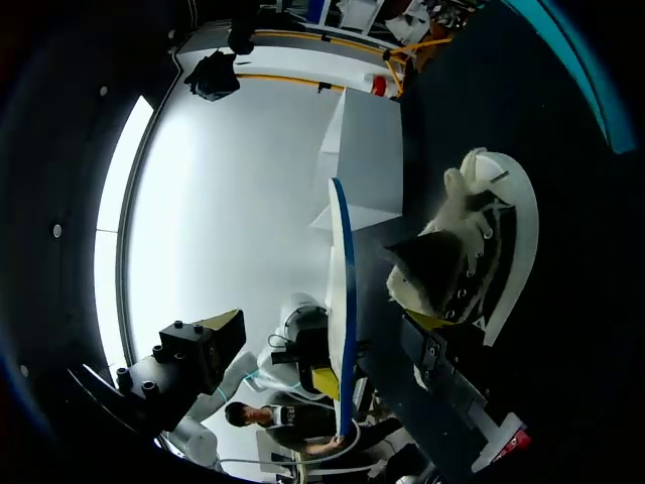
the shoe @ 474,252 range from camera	133mm.
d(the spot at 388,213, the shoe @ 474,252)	268mm.
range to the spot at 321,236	1618mm.
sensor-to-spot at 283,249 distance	1567mm.
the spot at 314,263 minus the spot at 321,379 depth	1435mm.
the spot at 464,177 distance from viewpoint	140mm.
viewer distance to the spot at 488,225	131mm.
